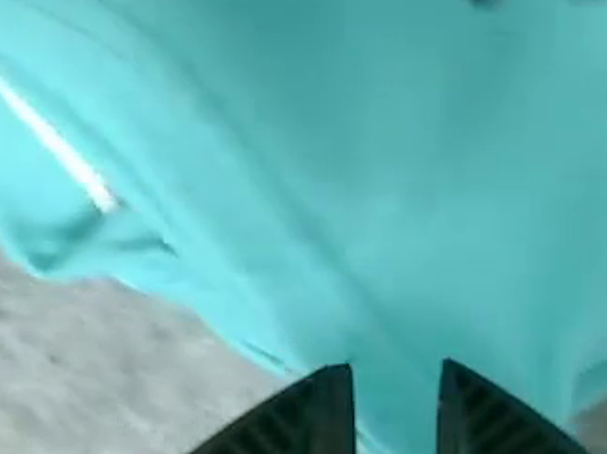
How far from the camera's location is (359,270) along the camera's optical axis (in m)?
0.172

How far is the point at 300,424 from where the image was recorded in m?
0.116

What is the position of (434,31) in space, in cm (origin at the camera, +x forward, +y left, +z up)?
(15.5, -2.4, 3.6)

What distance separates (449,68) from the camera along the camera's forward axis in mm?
157

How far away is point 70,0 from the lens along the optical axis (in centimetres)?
15.7

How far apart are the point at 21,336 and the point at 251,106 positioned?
0.074 metres

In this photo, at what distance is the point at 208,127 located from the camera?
0.531 feet

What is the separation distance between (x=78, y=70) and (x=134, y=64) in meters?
0.010

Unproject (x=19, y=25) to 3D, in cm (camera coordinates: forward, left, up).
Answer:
(15.9, 5.0, 3.6)

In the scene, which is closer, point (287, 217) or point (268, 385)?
point (287, 217)

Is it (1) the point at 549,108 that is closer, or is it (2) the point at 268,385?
(1) the point at 549,108

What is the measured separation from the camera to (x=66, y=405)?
0.197m

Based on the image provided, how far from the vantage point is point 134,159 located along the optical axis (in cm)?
16.3

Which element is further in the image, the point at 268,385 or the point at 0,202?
the point at 268,385

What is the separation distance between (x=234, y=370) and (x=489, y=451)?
0.092 m

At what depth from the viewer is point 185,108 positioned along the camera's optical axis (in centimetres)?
16.1

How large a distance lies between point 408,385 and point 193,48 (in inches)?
3.07

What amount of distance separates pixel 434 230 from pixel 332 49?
41 mm

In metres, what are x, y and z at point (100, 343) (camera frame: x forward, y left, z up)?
(0.189, 0.043, -0.025)

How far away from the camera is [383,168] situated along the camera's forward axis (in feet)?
0.540

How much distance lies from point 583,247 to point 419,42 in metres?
0.053
